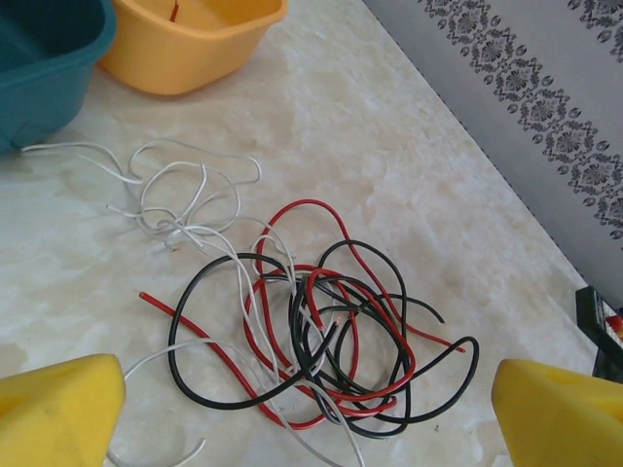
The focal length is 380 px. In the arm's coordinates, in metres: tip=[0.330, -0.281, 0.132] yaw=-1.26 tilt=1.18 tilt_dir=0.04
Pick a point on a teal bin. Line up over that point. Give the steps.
Teal bin: at (53, 39)
Where the gripper would land: (170, 441)
Error right in the picture ≈ -0.120 m
Error up in the picture ≈ 0.196 m
Picture right, in the arm's axes = (cos(yaw), sin(yaw)) = (cos(-1.26), sin(-1.26)) = (0.306, -0.952)
Picture up, in the arm's axes = (-sin(yaw), cos(yaw)) = (0.952, 0.306)
Move = error right × picture right + error up × picture up = -0.120 × (0.306, -0.952) + 0.196 × (0.952, 0.306) = (0.150, 0.174) m
New position = tip + move = (0.330, -0.281) + (0.150, 0.174) = (0.480, -0.107) m
Length of the move = √(0.150² + 0.174²) = 0.230 m
Lined up before moving (within 0.02 m)? 0.230 ≥ 0.02, so no
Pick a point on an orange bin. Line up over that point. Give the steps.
Orange bin: at (171, 49)
Where the gripper would land: (170, 441)
Error right in the picture ≈ -0.058 m
Error up in the picture ≈ 0.197 m
Picture right, in the arm's axes = (cos(yaw), sin(yaw)) = (cos(-1.26), sin(-1.26)) = (0.306, -0.952)
Picture up, in the arm's axes = (-sin(yaw), cos(yaw)) = (0.952, 0.306)
Move = error right × picture right + error up × picture up = -0.058 × (0.306, -0.952) + 0.197 × (0.952, 0.306) = (0.170, 0.115) m
New position = tip + move = (0.330, -0.281) + (0.170, 0.115) = (0.500, -0.166) m
Length of the move = √(0.170² + 0.115²) = 0.205 m
Lined up before moving (within 0.02 m)? 0.205 ≥ 0.02, so no
